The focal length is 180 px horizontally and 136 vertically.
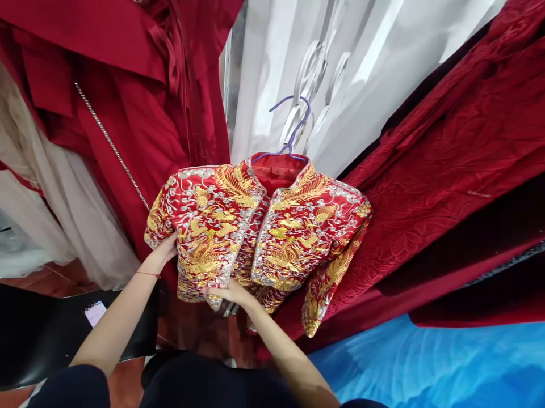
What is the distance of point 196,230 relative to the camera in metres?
0.368

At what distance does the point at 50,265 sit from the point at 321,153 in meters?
2.307

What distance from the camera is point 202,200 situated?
33.6 cm

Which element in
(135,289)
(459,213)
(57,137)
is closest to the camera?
(459,213)

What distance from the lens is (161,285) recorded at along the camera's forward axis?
971mm

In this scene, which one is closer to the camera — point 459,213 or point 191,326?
point 459,213

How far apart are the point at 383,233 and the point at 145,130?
569 mm

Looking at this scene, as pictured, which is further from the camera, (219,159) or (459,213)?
(219,159)

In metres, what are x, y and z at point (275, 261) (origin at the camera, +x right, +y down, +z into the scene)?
(0.004, 0.210, 0.505)

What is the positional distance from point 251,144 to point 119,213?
581 millimetres

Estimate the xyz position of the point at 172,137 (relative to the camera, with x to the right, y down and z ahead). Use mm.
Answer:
(-249, -220, 407)

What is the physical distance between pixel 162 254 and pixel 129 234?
39.9cm

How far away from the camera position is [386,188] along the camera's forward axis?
37.1 cm

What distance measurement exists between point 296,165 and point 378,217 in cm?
21.2

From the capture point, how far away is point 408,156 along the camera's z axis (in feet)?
1.159

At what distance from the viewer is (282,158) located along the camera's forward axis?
0.336 meters

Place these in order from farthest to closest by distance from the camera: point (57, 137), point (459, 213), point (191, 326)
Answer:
point (191, 326) → point (57, 137) → point (459, 213)

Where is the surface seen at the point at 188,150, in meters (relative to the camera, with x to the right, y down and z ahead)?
(-0.232, -0.197, 0.458)

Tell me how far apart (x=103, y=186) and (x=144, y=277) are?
406mm

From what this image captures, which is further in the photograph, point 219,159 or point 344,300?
point 219,159

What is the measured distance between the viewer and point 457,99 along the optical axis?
29.4 cm

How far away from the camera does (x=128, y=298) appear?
30.0 cm

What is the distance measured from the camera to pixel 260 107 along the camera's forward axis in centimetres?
55.2
